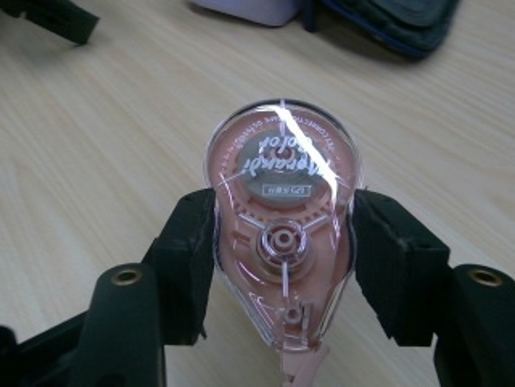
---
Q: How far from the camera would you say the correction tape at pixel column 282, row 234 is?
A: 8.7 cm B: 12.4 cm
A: A
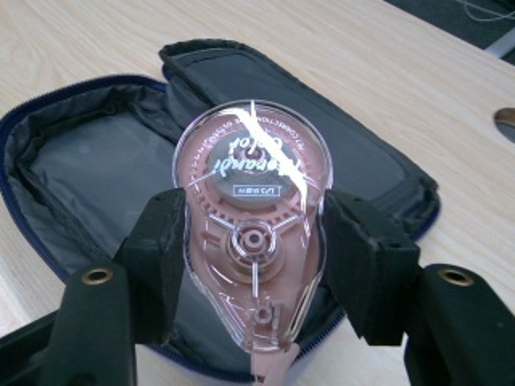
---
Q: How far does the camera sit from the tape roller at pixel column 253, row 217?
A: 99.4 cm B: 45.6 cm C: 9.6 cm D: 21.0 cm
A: C
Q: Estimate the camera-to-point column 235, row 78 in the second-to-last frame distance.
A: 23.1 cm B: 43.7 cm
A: A
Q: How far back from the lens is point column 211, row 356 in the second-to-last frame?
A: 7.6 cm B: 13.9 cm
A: B
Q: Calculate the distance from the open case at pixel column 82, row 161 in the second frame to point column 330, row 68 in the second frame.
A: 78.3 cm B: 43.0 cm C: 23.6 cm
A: C
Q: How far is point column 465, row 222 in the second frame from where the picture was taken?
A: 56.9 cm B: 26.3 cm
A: B
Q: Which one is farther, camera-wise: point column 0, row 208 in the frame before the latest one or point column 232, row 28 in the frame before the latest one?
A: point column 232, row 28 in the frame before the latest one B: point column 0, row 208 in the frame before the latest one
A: A
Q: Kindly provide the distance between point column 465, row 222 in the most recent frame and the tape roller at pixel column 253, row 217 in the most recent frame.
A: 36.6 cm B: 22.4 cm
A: B
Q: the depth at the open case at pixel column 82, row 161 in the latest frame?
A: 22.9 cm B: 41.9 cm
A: A
